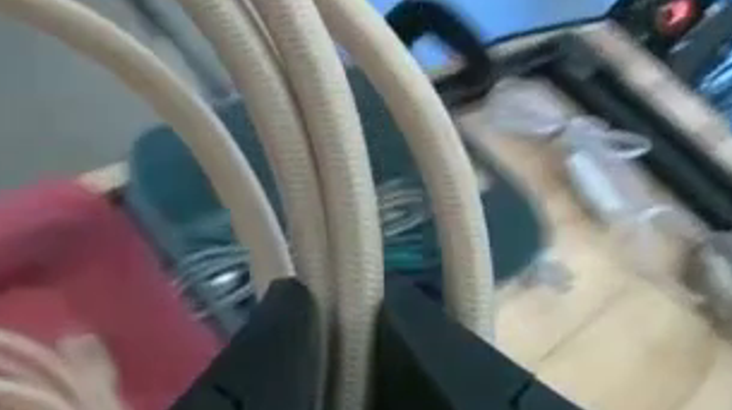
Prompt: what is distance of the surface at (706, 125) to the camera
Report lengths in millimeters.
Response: 762 mm

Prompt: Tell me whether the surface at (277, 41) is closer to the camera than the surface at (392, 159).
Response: yes

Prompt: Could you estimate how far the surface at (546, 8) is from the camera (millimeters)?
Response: 3057 mm

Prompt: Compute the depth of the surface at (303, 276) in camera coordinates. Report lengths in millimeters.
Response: 106 mm

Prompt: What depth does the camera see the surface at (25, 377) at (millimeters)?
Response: 305 mm

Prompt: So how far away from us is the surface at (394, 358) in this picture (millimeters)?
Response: 86 mm

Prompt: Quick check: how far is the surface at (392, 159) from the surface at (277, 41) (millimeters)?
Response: 364 mm

